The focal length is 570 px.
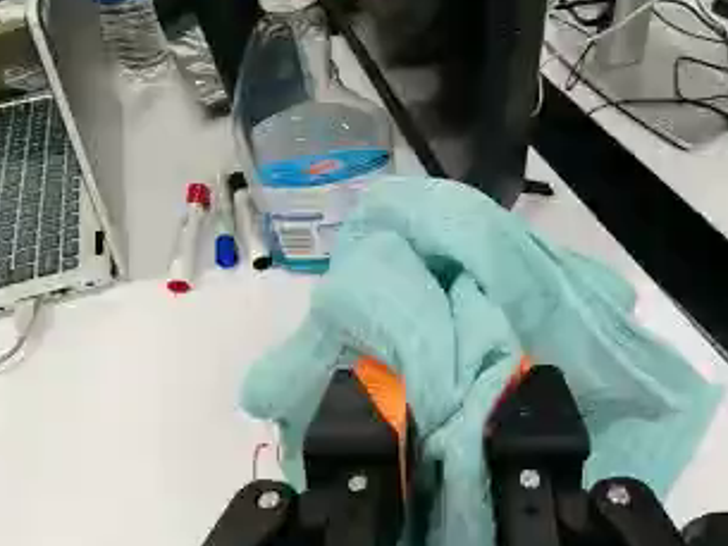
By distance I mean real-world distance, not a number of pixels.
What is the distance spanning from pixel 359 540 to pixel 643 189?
0.511m

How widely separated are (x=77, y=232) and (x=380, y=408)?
1.513 ft

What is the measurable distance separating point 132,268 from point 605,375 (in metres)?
0.432

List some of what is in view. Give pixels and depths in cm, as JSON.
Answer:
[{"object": "spray bottle", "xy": [306, 113], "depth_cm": 38.3}, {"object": "bunched towel", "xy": [488, 270], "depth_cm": 15.5}, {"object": "open laptop", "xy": [20, 170], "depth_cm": 58.8}]

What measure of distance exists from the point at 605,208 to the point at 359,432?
47.0 centimetres

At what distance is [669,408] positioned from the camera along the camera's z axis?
173 mm

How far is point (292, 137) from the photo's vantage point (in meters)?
0.390

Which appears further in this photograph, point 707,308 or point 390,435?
point 707,308

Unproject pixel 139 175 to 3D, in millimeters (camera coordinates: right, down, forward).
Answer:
(-215, -97, 592)

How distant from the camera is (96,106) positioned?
49.9 cm

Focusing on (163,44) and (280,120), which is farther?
(163,44)

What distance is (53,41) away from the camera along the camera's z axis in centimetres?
36.5

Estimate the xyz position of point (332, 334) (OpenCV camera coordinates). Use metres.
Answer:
(-0.008, 0.017, 0.162)

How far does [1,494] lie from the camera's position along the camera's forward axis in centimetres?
39.2

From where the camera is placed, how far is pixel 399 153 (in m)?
0.578

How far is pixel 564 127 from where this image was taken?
62.6 centimetres

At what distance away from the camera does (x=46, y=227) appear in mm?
531
